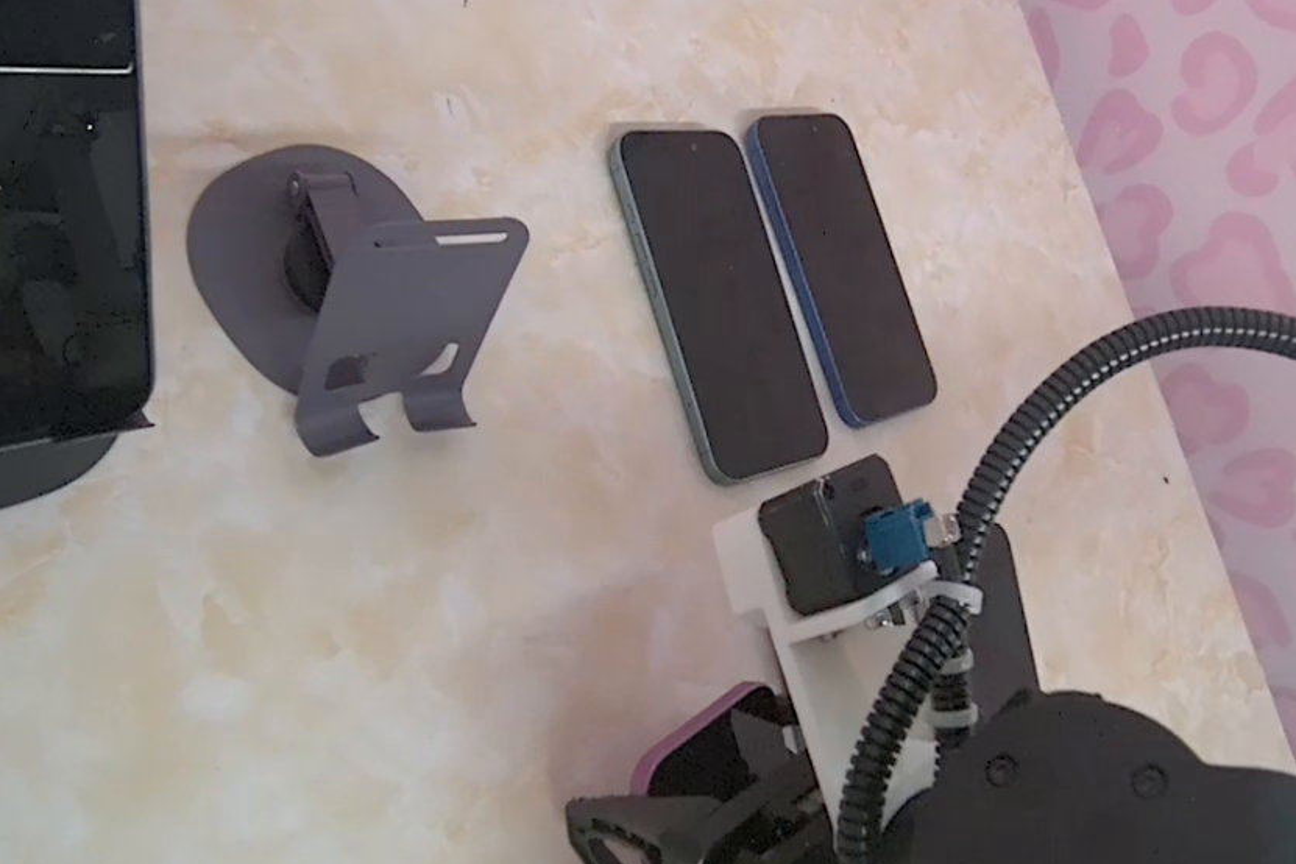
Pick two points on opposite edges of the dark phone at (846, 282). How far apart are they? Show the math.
Actual size ~ 14.7 cm
Opposite edges: (789, 115), (893, 416)
Size in the image = sqrt((893 - 789)**2 + (416 - 115)**2) = 318 px
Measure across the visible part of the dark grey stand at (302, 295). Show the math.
Actual size ~ 9.0 cm
Opposite edges: (191, 262), (480, 348)
Size in the image = sqrt((480 - 191)**2 + (348 - 262)**2) = 302 px
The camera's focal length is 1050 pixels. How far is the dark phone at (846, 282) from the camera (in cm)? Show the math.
Depth = focal length * actual size / size in the image = 1050 * 14.7 / 318 = 48.5 cm
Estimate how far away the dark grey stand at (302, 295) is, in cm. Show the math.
Depth = focal length * actual size / size in the image = 1050 * 9.0 / 302 = 31.3 cm
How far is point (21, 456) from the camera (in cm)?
28.2
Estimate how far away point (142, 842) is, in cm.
27.8
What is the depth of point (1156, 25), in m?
0.716
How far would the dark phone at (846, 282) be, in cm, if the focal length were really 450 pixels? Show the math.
Depth = focal length * actual size / size in the image = 450 * 14.7 / 318 = 20.8 cm
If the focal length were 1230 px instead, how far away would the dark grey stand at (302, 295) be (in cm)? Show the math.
Depth = focal length * actual size / size in the image = 1230 * 9.0 / 302 = 36.7 cm
